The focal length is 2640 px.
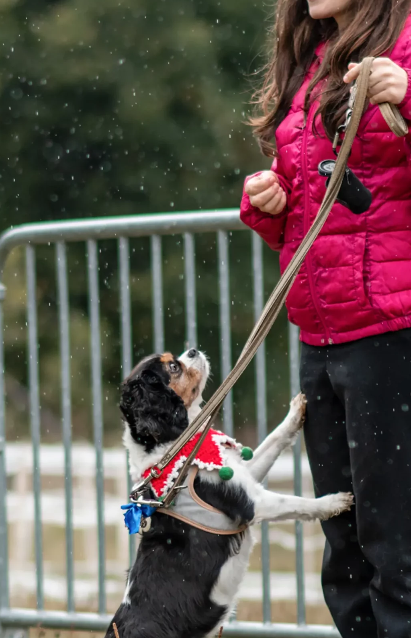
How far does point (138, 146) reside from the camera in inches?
1791

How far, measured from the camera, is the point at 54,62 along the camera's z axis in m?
44.9

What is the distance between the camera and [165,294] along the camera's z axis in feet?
140

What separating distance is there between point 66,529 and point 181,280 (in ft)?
103

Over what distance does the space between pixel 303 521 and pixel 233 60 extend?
119 feet

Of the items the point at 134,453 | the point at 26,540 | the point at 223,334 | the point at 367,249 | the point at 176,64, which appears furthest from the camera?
the point at 176,64

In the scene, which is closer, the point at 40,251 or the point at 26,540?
the point at 26,540

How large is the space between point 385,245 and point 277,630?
3.21 m

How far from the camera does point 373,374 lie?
7.86 m

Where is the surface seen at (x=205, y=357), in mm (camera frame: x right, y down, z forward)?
(0, 146, 9882)

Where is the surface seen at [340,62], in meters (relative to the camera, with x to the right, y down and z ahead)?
(0.41, -0.77, 7.90)

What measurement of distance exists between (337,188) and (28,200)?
1575 inches

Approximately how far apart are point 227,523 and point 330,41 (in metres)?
1.63

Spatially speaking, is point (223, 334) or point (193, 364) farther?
point (223, 334)

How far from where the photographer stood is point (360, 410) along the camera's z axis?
26.0 ft

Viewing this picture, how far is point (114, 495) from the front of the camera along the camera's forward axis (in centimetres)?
2937

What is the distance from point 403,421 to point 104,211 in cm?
3786

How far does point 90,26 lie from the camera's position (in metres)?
44.5

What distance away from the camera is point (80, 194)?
151 ft

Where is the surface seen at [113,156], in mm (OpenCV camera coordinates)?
(-1609, -2820, 46001)

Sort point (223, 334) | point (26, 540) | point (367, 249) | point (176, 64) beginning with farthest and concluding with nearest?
point (176, 64)
point (26, 540)
point (223, 334)
point (367, 249)

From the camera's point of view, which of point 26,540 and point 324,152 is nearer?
point 324,152

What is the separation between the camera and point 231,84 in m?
45.4
